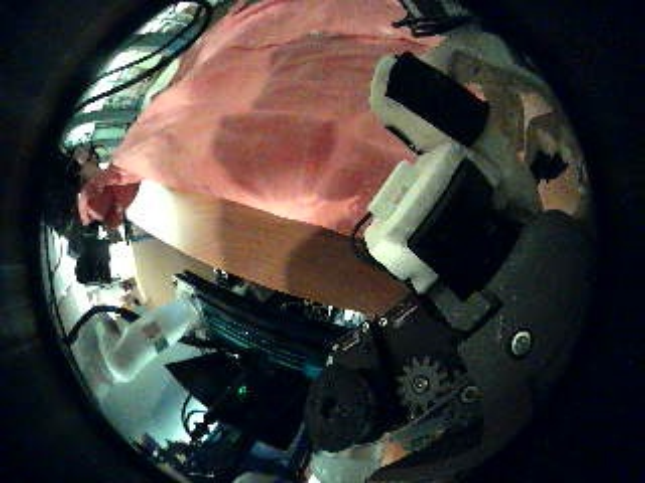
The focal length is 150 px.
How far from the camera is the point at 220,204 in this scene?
151 mm

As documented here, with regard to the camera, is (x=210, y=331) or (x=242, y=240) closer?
(x=242, y=240)

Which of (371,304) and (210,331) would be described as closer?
(371,304)

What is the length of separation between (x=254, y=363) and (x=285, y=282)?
0.32m

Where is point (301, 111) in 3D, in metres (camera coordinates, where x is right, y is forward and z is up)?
(-0.012, 0.094, 0.095)

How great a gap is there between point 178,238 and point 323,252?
0.815 ft

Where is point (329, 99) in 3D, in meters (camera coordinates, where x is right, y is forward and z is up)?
(0.009, 0.088, 0.103)

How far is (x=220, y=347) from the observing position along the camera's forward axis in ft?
1.12

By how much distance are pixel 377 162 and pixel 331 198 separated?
0.04m

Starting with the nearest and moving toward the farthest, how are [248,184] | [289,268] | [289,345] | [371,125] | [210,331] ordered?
[371,125], [248,184], [289,268], [289,345], [210,331]

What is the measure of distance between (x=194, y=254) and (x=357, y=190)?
0.24 meters

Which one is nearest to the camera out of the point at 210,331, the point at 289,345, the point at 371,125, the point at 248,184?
the point at 371,125

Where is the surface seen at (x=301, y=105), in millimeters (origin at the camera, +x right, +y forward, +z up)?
(-12, 93, 102)

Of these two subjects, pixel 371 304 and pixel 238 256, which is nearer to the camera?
pixel 371 304

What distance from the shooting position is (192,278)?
1.103 feet

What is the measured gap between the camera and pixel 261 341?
27.0 cm

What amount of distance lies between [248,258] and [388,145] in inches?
6.34

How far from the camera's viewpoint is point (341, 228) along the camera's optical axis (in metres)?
0.11

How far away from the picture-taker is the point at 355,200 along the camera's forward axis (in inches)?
3.96

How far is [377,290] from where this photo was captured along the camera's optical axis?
12.1cm

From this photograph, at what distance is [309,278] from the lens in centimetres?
13.8

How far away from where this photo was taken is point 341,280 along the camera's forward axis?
0.13 metres
